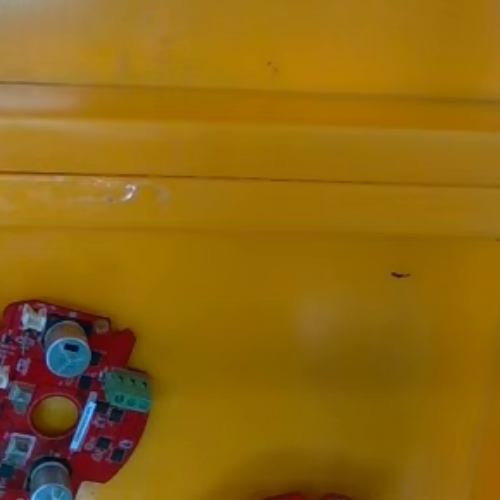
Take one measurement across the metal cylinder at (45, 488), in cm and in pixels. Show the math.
True span ≈ 1.5 cm
Opposite edges: (30, 490), (69, 487)
Span in pixels = √((69 - 30)² + (490 - 487)²) = 39 px
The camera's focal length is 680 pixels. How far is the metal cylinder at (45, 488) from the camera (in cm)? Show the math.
Distance from the camera = focal length · true span / span in pixels = 680 · 1.5 / 39 = 26.2 cm
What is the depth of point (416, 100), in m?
0.247
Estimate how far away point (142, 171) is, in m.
0.185
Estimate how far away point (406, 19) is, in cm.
23.9
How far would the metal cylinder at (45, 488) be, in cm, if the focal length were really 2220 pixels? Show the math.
Distance from the camera = focal length · true span / span in pixels = 2220 · 1.5 / 39 = 85.4 cm
